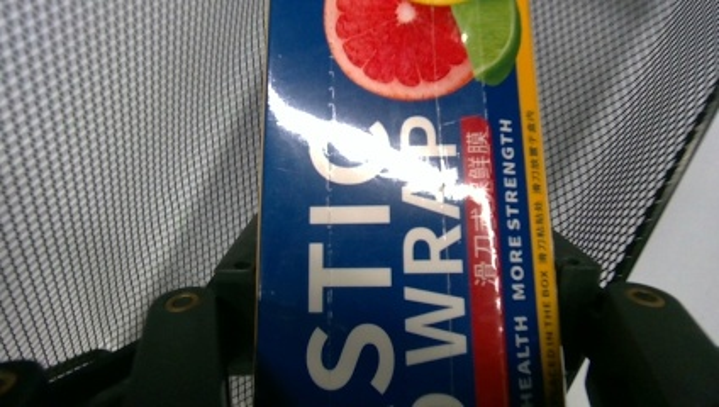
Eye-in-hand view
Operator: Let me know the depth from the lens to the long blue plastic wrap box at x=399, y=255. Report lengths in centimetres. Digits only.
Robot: 7.2
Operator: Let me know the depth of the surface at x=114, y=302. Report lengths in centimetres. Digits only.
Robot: 19.8
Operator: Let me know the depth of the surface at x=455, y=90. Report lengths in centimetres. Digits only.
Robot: 7.7
